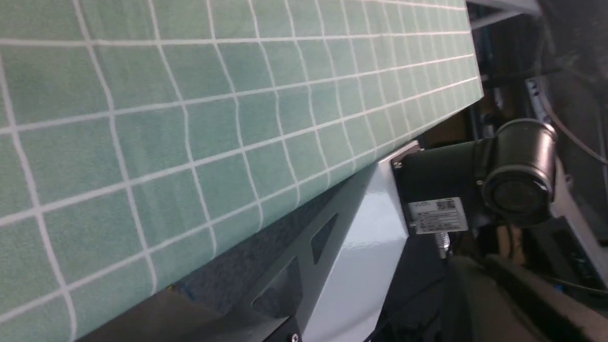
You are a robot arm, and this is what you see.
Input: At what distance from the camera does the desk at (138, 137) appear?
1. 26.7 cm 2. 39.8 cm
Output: 1.
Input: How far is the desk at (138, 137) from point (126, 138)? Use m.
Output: 0.009 m
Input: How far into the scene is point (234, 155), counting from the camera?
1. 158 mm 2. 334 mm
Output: 2.
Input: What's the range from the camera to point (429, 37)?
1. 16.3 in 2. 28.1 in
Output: 2.
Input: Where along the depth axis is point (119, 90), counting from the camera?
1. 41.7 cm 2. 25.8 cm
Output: 2.
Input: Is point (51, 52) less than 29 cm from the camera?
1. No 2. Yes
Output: 2.
